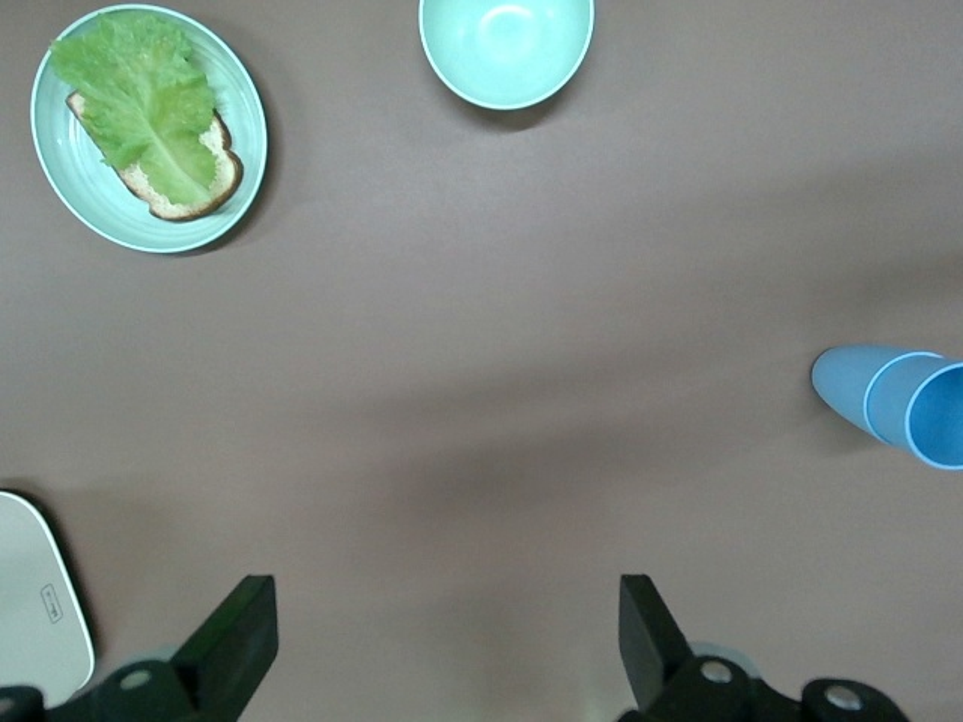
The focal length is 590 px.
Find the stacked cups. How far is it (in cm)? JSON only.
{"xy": [896, 400], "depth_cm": 42.2}
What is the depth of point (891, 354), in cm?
46.1
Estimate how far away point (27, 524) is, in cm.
57.0
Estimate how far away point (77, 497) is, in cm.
58.4
